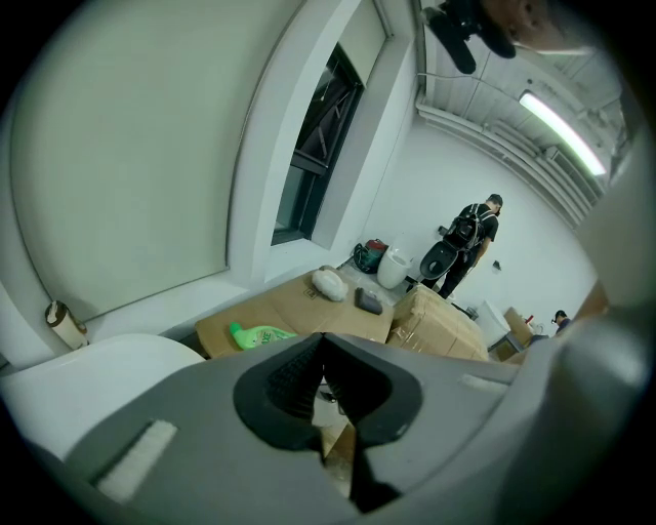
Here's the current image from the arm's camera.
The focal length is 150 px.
Quick check: how far is pixel (441,217) from pixel (375,331)?
A. 16.8 ft
B. 3.5 ft
C. 1.6 ft
D. 7.7 ft
Answer:
D.
Quick check: how far is pixel (324,264) from pixel (217,154)?
A. 0.6 ft
B. 2.2 ft
C. 1.2 ft
D. 4.0 ft
Answer:
D.
Quick check: how far is pixel (355,269) from pixel (237,221)?
A. 9.0 ft
B. 6.4 ft
Answer:
B.
Pixel (217,154) and pixel (355,269): which is further from the camera?
A. pixel (355,269)
B. pixel (217,154)
Answer:
A.
Looking at this photo, what's the depth of pixel (237,221)?
A. 2.0 ft
B. 3.4 ft
Answer:
A.
Depth order question: does pixel (375,331) come after pixel (377,223) going away from the camera?
A. No
B. Yes
Answer:
A.
Who's closer to the camera, pixel (324,264) or pixel (441,217)?
A. pixel (324,264)
B. pixel (441,217)
Answer:
A.
